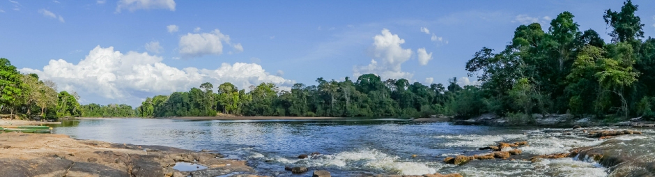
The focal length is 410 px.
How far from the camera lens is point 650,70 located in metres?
42.5

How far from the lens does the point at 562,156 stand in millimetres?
16938

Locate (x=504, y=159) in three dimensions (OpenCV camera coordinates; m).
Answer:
(7.85, 3.18, 17.48)

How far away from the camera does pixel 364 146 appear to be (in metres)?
26.9

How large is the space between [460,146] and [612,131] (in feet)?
38.5

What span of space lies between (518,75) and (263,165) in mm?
52434

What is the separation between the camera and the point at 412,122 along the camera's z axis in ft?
256

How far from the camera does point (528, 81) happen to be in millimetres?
57081

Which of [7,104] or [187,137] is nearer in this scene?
[187,137]

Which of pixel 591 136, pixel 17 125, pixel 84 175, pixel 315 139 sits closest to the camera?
pixel 84 175

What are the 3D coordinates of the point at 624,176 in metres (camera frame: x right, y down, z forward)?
(8.89, 2.64, 11.46)

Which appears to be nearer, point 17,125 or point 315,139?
point 315,139

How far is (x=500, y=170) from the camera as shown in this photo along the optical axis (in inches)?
578

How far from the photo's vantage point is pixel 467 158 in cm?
1781

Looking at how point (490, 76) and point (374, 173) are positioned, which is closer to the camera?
point (374, 173)

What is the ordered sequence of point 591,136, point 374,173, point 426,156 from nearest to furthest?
point 374,173 < point 426,156 < point 591,136

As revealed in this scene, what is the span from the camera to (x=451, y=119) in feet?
254

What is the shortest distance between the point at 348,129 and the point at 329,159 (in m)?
30.1

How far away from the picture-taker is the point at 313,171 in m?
16.3

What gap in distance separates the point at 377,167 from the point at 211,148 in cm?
1495

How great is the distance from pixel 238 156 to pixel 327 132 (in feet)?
75.5

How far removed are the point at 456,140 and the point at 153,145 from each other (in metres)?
22.1

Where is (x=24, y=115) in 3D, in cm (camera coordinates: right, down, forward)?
(-5067, 454, 7329)
